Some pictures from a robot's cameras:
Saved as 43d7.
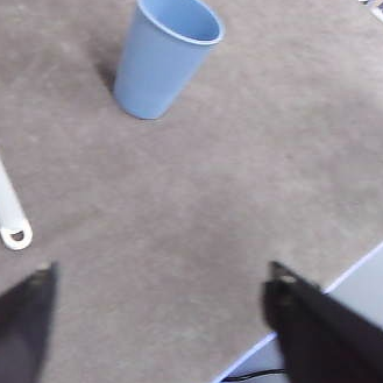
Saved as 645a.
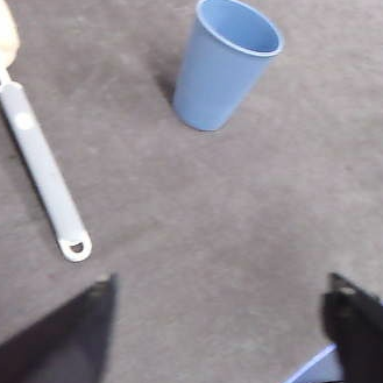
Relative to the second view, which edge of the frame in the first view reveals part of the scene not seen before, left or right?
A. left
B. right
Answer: B
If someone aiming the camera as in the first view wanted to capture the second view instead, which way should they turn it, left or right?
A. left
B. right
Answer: A
